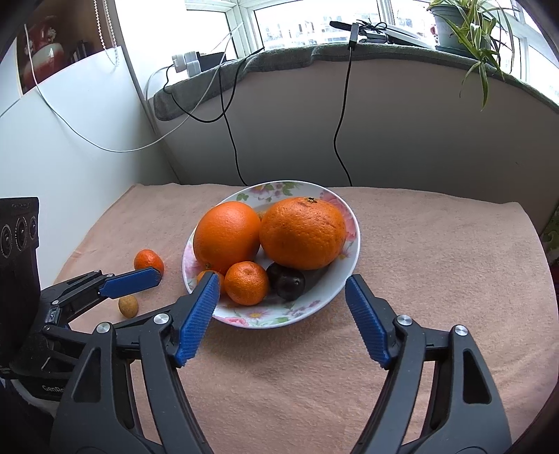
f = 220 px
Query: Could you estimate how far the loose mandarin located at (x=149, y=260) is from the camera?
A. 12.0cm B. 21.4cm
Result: B
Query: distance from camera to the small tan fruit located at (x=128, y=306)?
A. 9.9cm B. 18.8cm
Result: B
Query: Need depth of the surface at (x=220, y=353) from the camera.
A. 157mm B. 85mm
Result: A
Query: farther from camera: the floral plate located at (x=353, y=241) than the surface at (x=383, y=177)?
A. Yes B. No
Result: B
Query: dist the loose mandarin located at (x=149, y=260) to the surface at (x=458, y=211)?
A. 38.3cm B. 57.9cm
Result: A
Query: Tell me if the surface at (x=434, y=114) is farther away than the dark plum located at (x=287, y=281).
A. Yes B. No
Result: A
